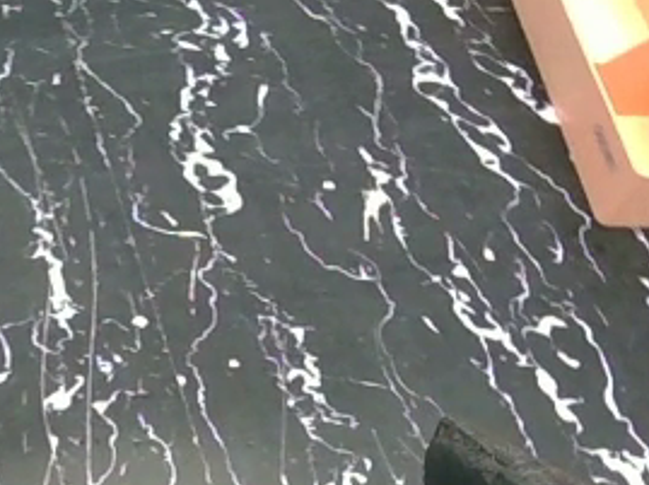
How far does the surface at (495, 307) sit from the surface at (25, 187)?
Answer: 25 cm
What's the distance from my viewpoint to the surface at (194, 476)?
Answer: 40 cm
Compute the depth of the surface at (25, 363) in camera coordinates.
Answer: 41 cm
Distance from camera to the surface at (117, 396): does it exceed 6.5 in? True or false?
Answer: true
